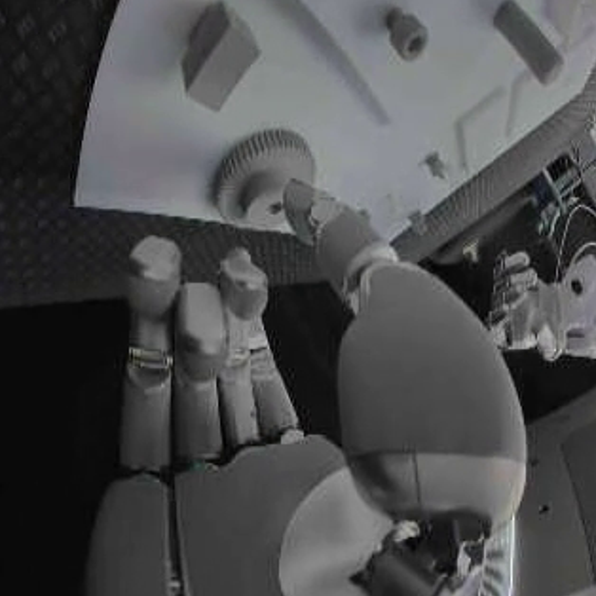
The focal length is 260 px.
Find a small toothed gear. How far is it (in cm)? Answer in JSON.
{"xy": [249, 186], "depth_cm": 12.8}
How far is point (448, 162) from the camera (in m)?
0.232
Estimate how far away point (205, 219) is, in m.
0.157
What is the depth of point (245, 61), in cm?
6.0
